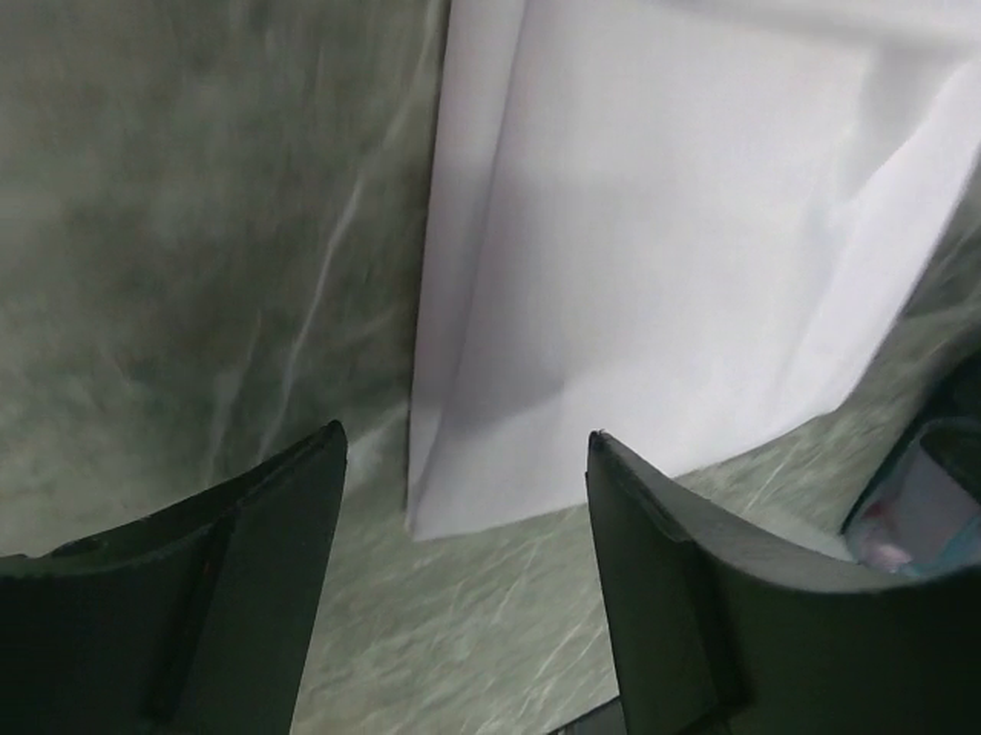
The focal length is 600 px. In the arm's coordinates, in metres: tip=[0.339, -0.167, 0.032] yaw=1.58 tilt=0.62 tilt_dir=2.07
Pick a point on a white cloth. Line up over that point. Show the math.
White cloth: at (693, 202)
Spot straight below the gripper: (425, 397)
Offset right in the image ≈ 0.074 m
Offset up in the image ≈ 0.046 m
Image right, in the arm's axes = (cos(yaw), sin(yaw)) = (cos(1.58), sin(1.58)) = (-0.009, 1.000)
Image up, in the arm's axes = (-sin(yaw), cos(yaw)) = (-1.000, -0.009)
Move = offset right × image right + offset up × image up = 0.074 × (-0.009, 1.000) + 0.046 × (-1.000, -0.009) = (-0.047, 0.074) m
Goal = tip + move = (0.339, -0.167) + (-0.047, 0.074) = (0.292, -0.093) m
Distance to move = √((-0.047)² + 0.074²) = 0.088 m
Already lined up (within 0.02 m)? 0.088 ≥ 0.02, so no
